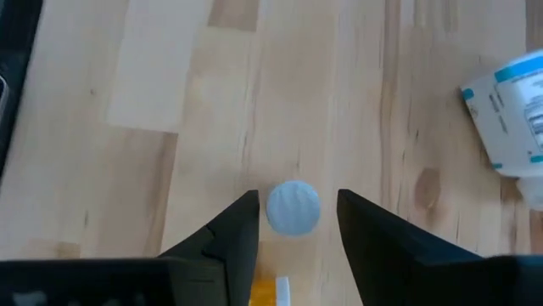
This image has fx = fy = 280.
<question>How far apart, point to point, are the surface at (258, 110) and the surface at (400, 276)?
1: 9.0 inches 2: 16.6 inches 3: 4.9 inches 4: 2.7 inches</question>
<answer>3: 4.9 inches</answer>
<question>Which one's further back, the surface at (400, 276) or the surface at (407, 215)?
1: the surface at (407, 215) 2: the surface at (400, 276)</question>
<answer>1: the surface at (407, 215)</answer>
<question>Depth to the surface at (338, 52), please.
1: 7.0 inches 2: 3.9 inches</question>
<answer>1: 7.0 inches</answer>
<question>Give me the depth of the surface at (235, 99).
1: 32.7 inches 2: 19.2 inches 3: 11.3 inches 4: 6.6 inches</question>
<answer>4: 6.6 inches</answer>
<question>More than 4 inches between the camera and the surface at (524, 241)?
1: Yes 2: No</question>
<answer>1: Yes</answer>
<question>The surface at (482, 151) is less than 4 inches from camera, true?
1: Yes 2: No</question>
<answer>2: No</answer>
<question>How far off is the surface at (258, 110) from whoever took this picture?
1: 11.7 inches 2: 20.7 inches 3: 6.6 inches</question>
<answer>3: 6.6 inches</answer>
